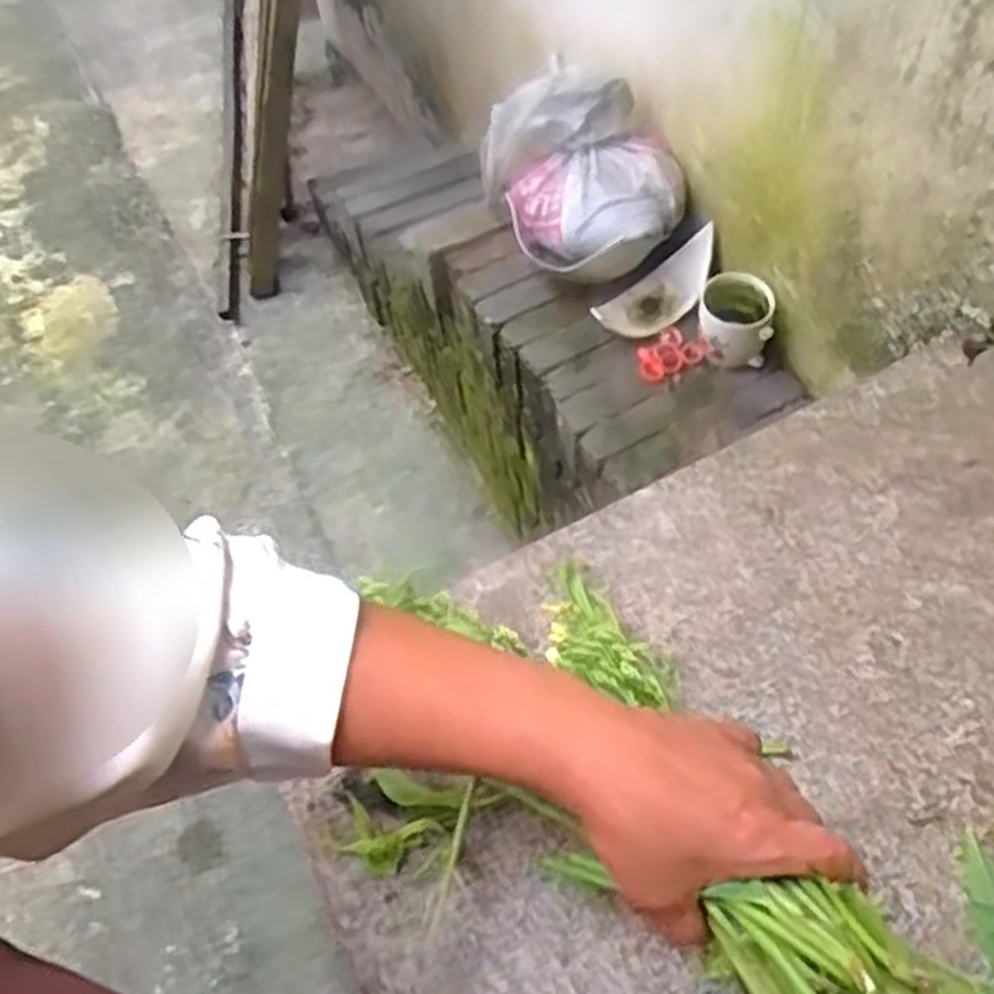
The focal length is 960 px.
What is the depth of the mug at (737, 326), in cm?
104.8
